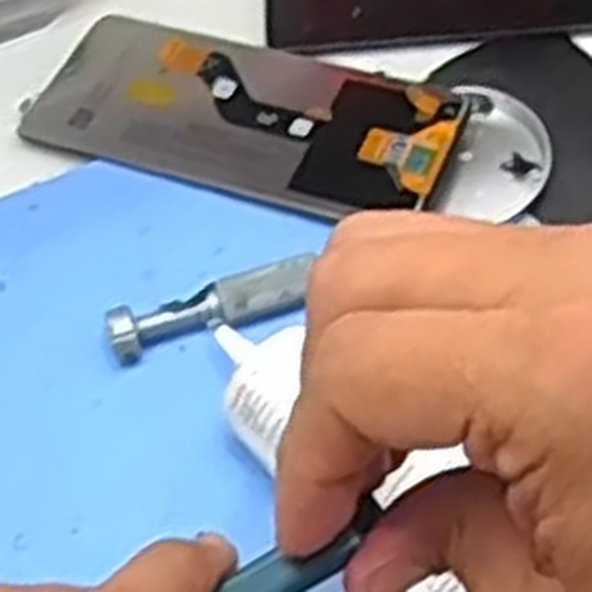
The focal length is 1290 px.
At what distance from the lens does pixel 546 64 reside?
501mm

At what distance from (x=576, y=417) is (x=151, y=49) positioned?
34.7 cm

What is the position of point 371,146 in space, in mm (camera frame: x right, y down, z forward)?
(28, -55, 473)

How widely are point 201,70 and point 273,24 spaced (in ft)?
0.125

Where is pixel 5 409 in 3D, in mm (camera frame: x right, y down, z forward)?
(-95, 36, 437)

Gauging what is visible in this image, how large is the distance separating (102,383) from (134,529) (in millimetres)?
54

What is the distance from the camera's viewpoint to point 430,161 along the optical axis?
464 millimetres

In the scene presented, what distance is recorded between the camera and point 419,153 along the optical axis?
46.7cm

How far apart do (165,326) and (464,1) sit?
0.193 m

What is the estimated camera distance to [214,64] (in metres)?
0.507

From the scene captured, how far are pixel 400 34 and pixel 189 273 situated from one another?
0.137 m

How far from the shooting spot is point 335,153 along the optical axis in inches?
18.65

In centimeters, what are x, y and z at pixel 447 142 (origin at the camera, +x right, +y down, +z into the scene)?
(5.5, -5.6, 46.8)

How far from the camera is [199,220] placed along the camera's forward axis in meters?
0.469

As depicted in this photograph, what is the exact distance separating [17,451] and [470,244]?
229 millimetres

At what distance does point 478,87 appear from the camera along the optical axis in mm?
492

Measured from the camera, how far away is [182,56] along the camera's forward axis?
0.514m

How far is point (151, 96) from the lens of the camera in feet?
1.653
